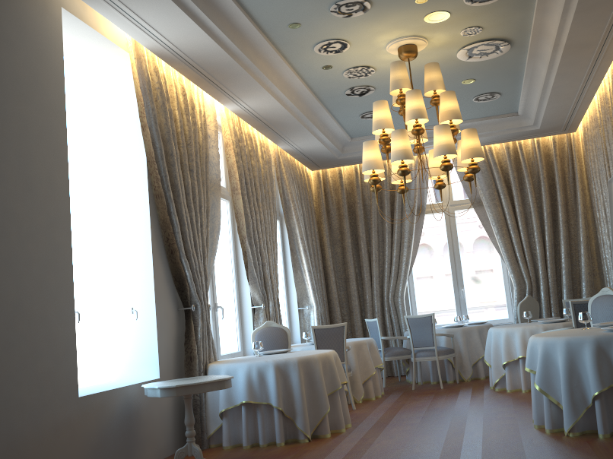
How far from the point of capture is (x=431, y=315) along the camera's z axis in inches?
394

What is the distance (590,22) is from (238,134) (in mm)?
4766

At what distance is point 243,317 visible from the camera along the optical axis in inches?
377

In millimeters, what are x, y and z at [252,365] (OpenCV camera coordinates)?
(-545, 1365, 6821)

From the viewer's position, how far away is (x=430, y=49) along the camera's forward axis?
8.22 meters

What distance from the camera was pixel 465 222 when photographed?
19091mm

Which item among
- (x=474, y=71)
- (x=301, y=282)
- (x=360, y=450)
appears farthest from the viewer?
(x=301, y=282)

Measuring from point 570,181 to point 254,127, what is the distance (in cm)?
603

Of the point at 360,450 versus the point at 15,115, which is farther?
the point at 360,450

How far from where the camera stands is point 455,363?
10315 millimetres

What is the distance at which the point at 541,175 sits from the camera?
12.1 m

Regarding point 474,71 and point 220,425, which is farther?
point 474,71

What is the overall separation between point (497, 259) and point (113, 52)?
14200 mm

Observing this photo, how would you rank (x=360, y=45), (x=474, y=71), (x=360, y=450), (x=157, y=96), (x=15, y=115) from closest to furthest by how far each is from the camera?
(x=15, y=115) < (x=360, y=450) < (x=157, y=96) < (x=360, y=45) < (x=474, y=71)

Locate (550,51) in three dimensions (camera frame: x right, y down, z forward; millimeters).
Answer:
(3006, -2200, 8202)

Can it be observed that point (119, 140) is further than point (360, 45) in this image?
No

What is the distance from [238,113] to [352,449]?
16.2ft

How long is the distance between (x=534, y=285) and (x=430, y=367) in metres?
2.67

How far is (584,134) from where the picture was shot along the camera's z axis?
37.8 feet

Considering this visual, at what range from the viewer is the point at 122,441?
5.96 metres

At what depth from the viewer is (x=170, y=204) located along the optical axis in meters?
7.08

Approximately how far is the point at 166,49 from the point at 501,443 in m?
4.94

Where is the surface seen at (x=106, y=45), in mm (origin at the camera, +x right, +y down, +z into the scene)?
(-1974, -1818, 6718)
